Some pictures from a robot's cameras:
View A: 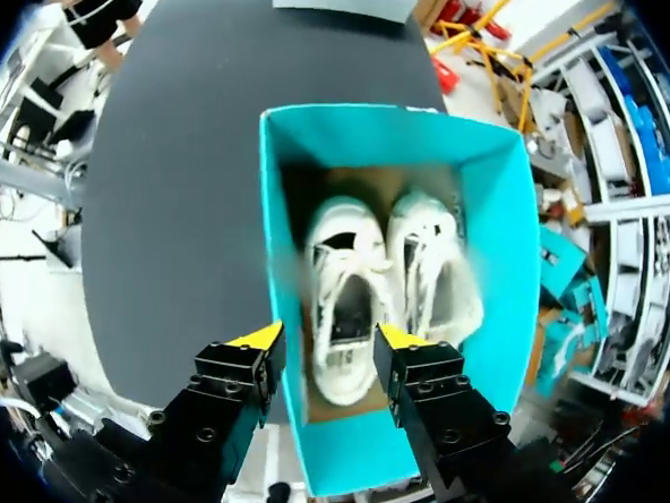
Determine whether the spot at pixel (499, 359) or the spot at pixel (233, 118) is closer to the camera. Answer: the spot at pixel (499, 359)
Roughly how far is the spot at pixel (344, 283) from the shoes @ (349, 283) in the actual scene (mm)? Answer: 5 mm
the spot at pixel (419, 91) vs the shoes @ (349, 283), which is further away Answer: the spot at pixel (419, 91)
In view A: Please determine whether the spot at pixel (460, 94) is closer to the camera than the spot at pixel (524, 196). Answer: no
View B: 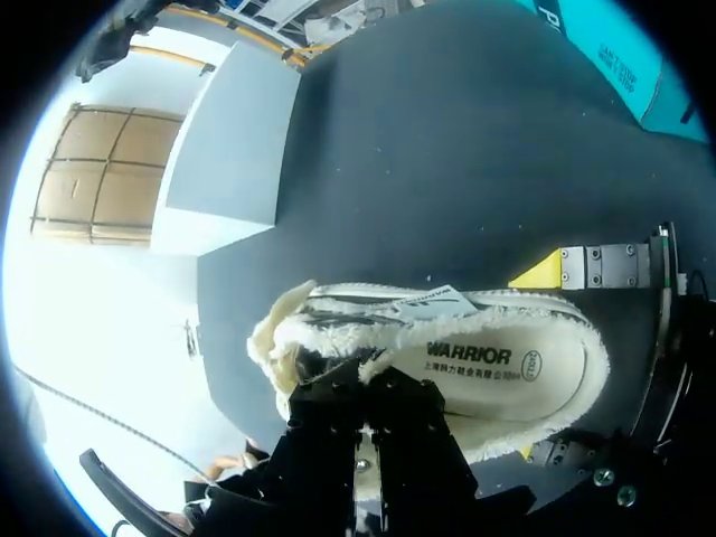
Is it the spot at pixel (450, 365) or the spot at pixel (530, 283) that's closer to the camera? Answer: the spot at pixel (530, 283)
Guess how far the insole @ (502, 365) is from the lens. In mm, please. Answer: 107 mm
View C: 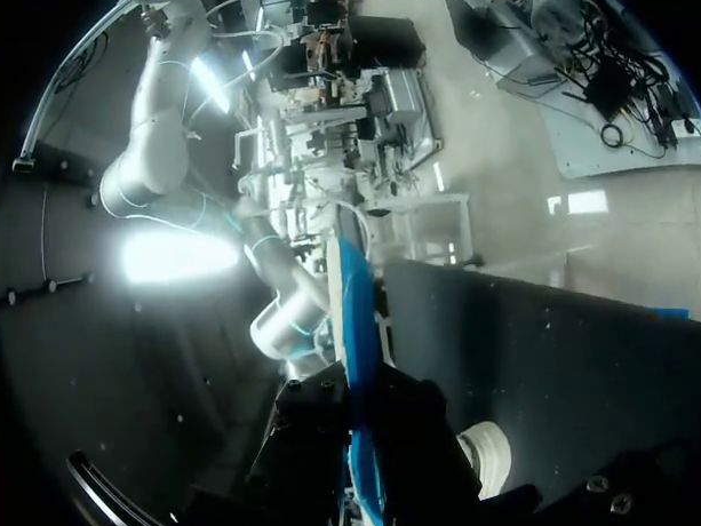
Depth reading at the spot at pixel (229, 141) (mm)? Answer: 4586 mm
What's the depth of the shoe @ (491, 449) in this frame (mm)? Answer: 164 mm
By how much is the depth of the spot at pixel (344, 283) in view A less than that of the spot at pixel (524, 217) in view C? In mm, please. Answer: 613 mm
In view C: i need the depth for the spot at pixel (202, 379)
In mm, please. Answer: 2708 mm
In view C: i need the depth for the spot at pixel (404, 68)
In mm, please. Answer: 1378 mm
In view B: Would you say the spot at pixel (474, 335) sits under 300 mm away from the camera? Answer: yes
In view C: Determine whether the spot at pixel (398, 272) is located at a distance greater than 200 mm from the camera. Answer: yes
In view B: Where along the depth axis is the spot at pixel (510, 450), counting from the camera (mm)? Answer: 76 mm
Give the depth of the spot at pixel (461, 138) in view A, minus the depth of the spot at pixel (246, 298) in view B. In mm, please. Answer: -91 mm
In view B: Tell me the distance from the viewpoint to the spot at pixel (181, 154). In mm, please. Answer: 164 mm
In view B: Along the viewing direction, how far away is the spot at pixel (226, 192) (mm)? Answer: 216 mm
